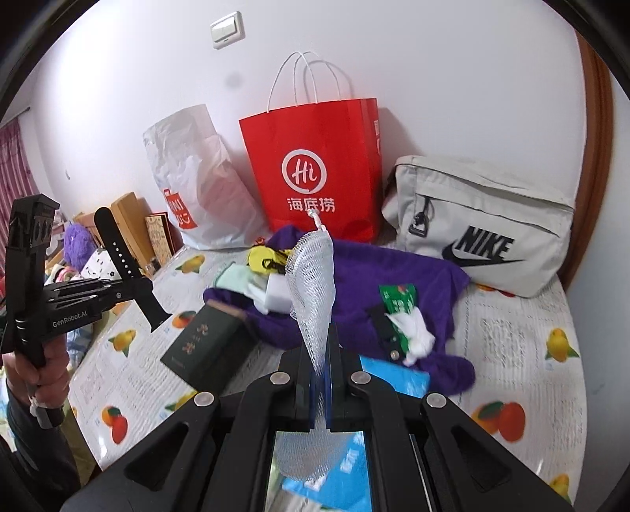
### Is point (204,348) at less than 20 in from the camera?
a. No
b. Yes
b

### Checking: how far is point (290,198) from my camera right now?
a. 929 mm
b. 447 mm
b

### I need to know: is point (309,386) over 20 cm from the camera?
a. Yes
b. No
b

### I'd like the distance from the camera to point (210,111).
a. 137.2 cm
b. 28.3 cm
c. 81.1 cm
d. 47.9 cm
d

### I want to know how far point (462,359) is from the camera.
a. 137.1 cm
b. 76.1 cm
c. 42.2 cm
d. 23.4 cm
d

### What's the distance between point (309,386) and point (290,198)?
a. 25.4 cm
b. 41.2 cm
b

